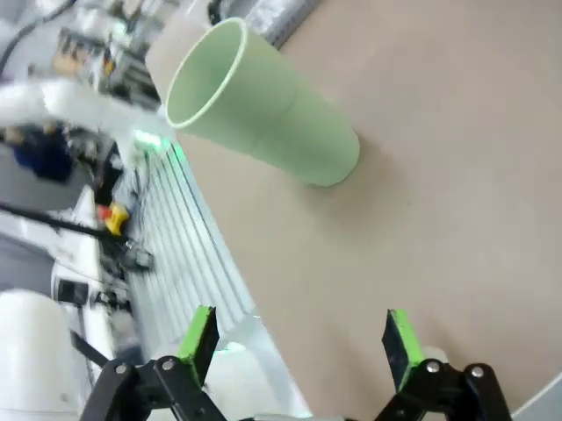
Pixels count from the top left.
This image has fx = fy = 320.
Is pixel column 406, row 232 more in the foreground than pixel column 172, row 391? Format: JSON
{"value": false}
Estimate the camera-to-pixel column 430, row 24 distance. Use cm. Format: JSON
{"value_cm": 23.4}
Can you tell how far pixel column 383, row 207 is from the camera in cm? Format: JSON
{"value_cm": 25.2}
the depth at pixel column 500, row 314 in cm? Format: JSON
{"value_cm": 16.6}
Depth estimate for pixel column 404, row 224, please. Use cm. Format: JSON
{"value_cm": 23.5}
